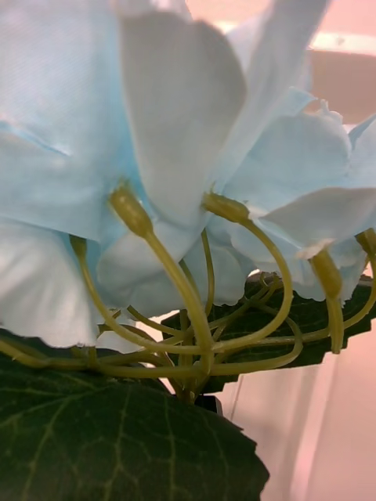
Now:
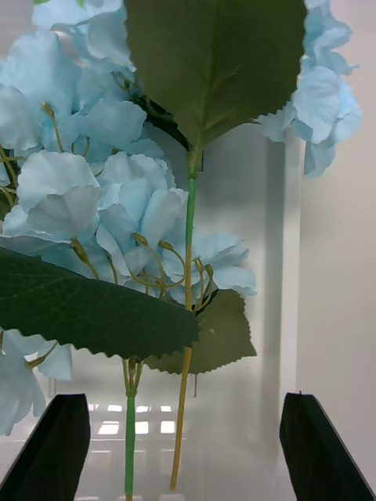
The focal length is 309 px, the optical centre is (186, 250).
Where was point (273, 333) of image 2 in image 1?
[306, 396]
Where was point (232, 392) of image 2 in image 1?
[261, 436]
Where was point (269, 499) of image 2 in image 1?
out of view
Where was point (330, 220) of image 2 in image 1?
out of view
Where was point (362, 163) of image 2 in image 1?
out of view
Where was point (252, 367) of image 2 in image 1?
[283, 420]
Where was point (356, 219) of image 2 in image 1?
out of view
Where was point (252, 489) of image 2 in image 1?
out of view
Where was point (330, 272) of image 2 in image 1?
out of view
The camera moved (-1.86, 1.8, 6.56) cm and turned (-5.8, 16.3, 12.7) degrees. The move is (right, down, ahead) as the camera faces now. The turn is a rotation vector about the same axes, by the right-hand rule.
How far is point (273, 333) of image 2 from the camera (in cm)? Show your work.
Same point in image 1: (306, 396)
Lens distortion: small
With the camera's turn undone = (306, 396) rotated by (5.8, -16.3, -12.7) degrees = (233, 333)
Disparity in x = 233 - 273 = -40 px
Pixels from centre = 233 - 186 = 47 px
Depth = (focal length · move right - pixels from centre · move ahead) / disparity = (309 · (-1.86) - 47 · 6.56) / (-40) = (-574.74 - 308.32) / (-40) = -883.06 / (-40) = 22.1 cm
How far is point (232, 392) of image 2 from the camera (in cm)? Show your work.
Same point in image 1: (261, 436)
Lens distortion: small
With the camera's turn undone = (261, 436) rotated by (5.8, -16.3, -12.7) degrees = (203, 380)
Disparity in x = 203 - 232 = -29 px
Pixels from centre = 203 - 186 = 17 px
Depth = (focal length · move right - pixels from centre · move ahead) / disparity = (309 · (-1.86) - 17 · 6.56) / (-29) = (-574.74 - 111.52) / (-29) = -686.26 / (-29) = 23.7 cm
